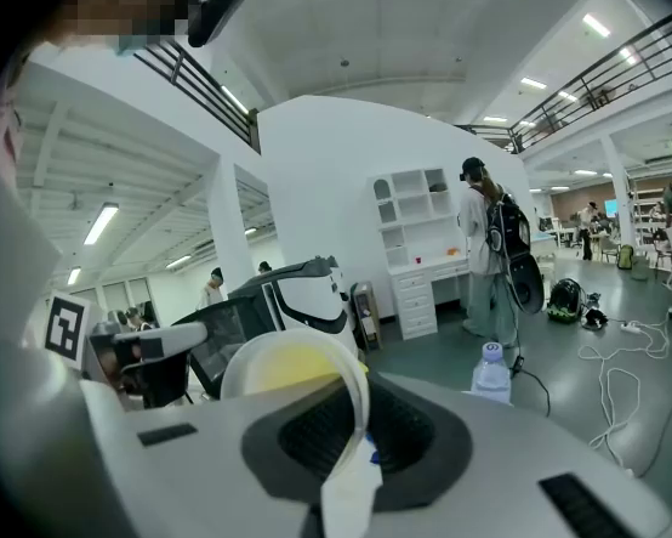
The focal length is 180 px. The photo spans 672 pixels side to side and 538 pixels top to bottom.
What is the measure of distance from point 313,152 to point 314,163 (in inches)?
6.68

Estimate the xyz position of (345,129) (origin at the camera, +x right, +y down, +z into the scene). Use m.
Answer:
(0.072, -1.913, 2.192)

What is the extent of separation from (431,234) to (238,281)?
219.0 centimetres

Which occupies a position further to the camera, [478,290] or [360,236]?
[360,236]

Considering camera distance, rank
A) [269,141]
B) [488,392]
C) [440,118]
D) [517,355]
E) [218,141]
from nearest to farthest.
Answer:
[488,392], [517,355], [218,141], [269,141], [440,118]

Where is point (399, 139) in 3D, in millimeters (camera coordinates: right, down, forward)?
(794, -1757, 2080)

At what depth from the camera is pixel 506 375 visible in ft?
0.598

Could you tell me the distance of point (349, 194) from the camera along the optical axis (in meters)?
2.254

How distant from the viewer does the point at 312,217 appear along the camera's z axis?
2360 mm

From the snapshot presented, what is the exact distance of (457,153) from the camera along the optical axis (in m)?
1.961

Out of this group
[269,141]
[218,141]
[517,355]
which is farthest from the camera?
[269,141]

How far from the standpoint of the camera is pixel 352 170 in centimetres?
222.1

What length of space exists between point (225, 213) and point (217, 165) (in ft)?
1.720

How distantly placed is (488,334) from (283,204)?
285.9 centimetres

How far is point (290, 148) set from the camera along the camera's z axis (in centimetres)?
233.6

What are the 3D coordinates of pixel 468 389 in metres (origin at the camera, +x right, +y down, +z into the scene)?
(0.891, 0.825, 0.896)

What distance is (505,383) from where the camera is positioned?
0.178m

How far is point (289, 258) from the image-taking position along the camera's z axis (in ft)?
8.029

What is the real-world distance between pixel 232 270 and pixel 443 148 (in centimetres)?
292.0

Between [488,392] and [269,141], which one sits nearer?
[488,392]

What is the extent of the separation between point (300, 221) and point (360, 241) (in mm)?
837

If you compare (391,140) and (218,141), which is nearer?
(218,141)

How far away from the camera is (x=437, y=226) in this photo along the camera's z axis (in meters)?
2.041
